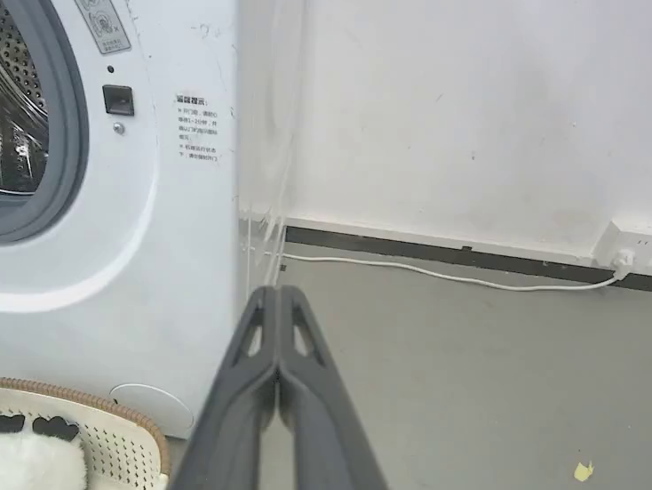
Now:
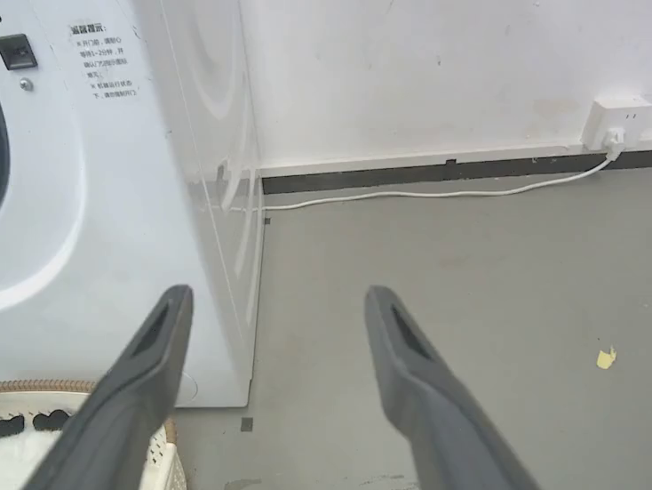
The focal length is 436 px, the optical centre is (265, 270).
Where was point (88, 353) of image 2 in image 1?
[97, 369]
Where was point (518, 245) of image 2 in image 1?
[517, 341]
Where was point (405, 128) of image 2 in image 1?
[431, 209]
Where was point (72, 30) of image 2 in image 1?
[177, 98]
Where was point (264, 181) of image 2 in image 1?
[288, 230]
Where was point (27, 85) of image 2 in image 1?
[120, 129]
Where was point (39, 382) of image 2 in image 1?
[47, 387]
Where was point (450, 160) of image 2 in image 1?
[466, 247]
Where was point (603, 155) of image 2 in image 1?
[611, 272]
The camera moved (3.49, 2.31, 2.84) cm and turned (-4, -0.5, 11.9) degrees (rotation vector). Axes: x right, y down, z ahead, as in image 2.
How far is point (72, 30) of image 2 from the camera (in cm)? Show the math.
In image 1: (177, 98)
Lens distortion: small
With the camera's turn undone = (177, 98) rotated by (4, 0.5, -11.9) degrees = (141, 85)
Disparity in x = 141 - 72 = 69 px
Pixels from centre = 141 - 265 = -124 px
Depth = (focal length * move right - pixels from centre * move ahead) / disparity = (436 * 3.49 - (-124) * 2.84) / 69 = (1521.64 - (-352.16)) / 69 = 1873.8 / 69 = 27.2 cm
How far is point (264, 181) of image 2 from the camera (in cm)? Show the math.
In image 1: (288, 230)
Lens distortion: small
With the camera's turn undone = (288, 230) rotated by (4, 0.5, -11.9) degrees = (280, 195)
Disparity in x = 280 - 264 = 16 px
Pixels from centre = 280 - 265 = 15 px
Depth = (focal length * move right - pixels from centre * move ahead) / disparity = (436 * 3.49 - 15 * 2.84) / 16 = (1521.64 - 42.6) / 16 = 1479.04 / 16 = 92.4 cm
